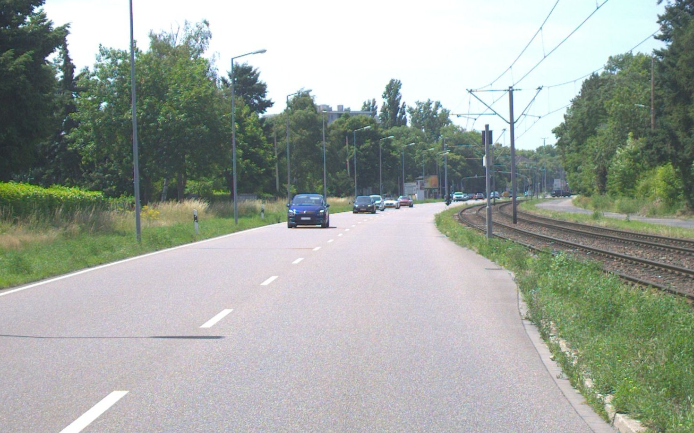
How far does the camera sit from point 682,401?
413 inches

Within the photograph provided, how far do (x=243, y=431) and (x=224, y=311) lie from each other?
11.0m

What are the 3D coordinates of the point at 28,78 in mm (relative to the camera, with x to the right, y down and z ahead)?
(-11180, -4828, 56996)

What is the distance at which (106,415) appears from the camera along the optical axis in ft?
36.9

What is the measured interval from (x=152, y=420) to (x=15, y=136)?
161 feet

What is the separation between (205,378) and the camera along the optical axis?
13.7 m

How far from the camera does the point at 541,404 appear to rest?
11958 millimetres

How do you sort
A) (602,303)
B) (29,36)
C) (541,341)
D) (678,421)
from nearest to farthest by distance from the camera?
(678,421)
(541,341)
(602,303)
(29,36)

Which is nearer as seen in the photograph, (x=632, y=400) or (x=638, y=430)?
(x=638, y=430)

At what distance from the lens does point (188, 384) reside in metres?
13.2

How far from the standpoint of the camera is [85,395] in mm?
12467

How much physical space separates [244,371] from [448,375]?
1814mm

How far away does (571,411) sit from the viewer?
11482mm

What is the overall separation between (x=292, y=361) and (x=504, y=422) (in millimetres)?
4301

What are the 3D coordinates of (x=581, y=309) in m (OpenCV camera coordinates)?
(2.87, 1.14, 19.79)

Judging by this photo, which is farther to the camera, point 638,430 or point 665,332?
point 665,332

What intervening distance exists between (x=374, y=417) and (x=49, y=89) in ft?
164

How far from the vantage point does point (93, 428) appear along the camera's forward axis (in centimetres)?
1073

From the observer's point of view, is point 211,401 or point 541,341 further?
point 541,341

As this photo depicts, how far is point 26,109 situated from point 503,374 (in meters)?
48.5

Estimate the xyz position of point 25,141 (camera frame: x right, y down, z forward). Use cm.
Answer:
(-1205, -280, 6090)

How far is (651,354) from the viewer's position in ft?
44.4

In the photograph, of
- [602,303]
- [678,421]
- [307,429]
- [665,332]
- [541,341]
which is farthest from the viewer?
[602,303]
